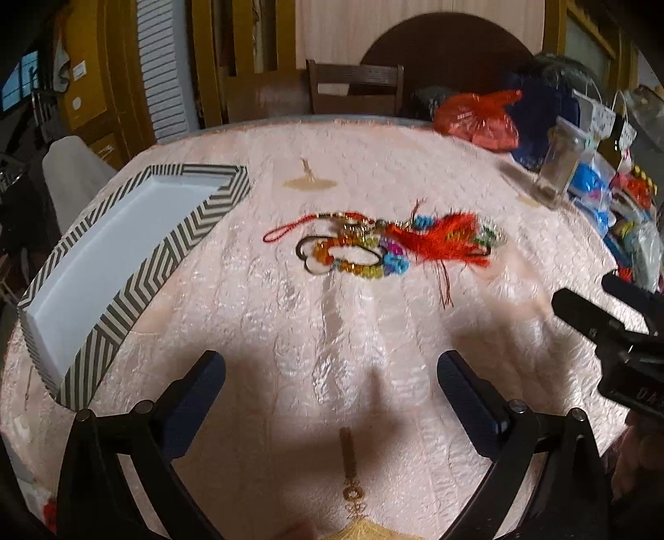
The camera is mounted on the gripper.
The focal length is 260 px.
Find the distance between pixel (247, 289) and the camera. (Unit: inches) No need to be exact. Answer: 8
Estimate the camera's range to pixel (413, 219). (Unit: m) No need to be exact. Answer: 0.27
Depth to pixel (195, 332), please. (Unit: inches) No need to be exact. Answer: 7
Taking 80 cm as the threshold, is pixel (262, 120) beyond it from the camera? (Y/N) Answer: N.
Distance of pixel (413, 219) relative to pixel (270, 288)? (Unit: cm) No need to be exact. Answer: 17
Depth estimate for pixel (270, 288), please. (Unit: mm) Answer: 210
